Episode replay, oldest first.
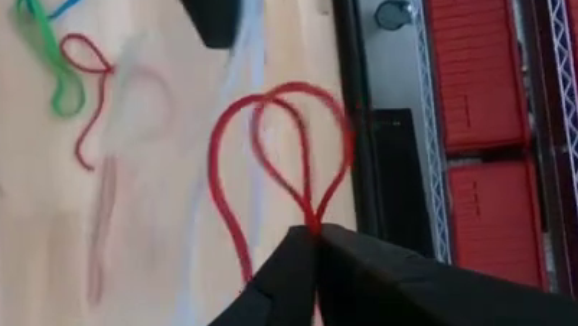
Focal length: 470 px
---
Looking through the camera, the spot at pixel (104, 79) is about 29.8 cm away.
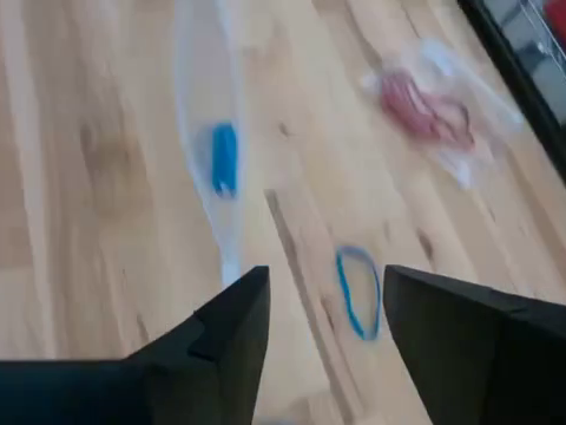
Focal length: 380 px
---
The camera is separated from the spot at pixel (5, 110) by 30.0 cm.
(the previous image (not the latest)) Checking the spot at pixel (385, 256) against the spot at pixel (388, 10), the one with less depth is the spot at pixel (385, 256).
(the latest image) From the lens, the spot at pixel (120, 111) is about 32.6 cm away.
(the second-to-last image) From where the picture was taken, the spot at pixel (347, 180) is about 46.6 cm away.
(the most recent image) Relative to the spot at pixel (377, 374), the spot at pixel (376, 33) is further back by 15.5 cm.
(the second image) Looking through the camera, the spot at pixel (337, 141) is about 37.5 cm away.
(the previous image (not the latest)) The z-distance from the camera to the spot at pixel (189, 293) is 32.5 cm.
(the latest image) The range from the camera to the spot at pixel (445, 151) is 40.6 cm.
